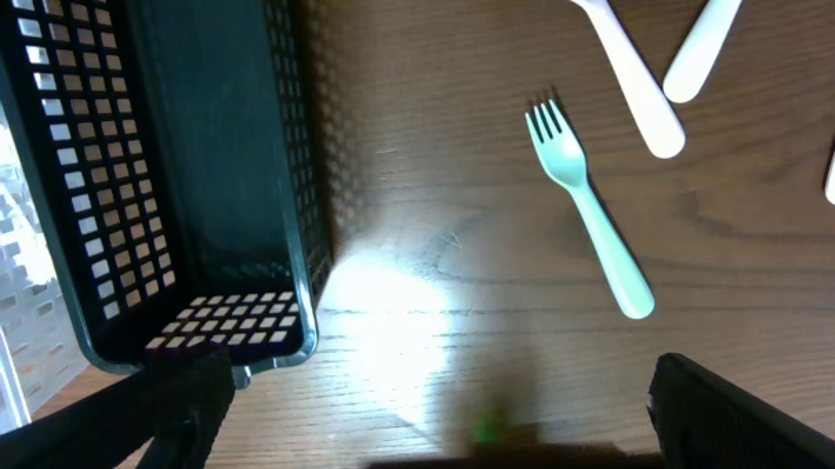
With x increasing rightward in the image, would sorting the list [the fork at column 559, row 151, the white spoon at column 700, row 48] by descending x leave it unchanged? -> no
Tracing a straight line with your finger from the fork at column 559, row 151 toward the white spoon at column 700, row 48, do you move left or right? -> right
